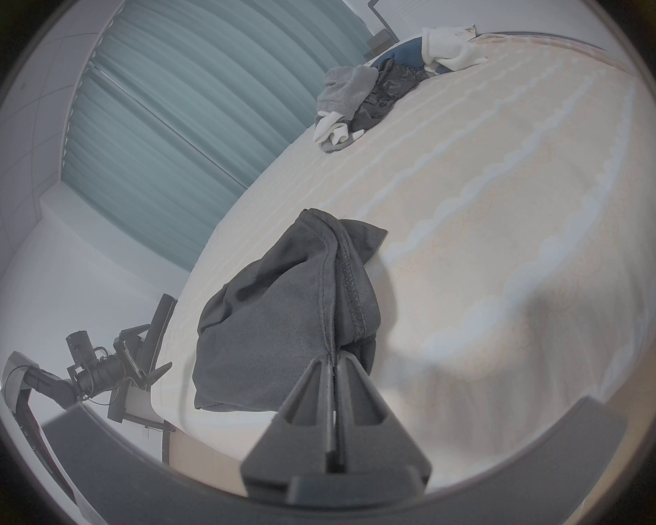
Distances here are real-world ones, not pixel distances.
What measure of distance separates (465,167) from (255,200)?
72.4cm

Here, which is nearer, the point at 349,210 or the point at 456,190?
the point at 456,190

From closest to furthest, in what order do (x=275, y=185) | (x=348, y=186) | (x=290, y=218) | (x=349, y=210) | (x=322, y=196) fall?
(x=349, y=210), (x=348, y=186), (x=322, y=196), (x=290, y=218), (x=275, y=185)

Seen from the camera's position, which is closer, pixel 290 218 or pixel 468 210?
pixel 468 210

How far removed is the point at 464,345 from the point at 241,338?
193mm

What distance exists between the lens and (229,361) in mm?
169

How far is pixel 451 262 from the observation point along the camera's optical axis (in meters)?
0.10

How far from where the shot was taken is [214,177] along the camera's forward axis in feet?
4.79

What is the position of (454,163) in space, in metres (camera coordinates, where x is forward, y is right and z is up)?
(0.136, 0.117, 0.091)

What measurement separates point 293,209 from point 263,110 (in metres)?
1.44

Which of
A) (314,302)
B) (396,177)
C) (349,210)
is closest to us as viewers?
(314,302)

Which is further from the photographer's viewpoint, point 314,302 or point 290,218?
point 290,218

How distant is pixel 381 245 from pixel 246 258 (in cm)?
30.8

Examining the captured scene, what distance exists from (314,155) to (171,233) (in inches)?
90.19

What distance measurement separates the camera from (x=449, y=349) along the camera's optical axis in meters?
0.08

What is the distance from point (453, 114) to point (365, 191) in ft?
0.55

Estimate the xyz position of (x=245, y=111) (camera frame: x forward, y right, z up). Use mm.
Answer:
(1120, -657, 1194)

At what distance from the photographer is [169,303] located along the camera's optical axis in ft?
6.17

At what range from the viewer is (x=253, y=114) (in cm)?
114.7

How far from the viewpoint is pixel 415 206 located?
14.5 centimetres

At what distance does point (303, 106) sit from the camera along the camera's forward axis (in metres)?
1.16

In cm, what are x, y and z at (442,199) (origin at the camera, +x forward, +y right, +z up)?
(12.8, 9.3, 5.1)

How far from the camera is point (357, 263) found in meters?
0.13
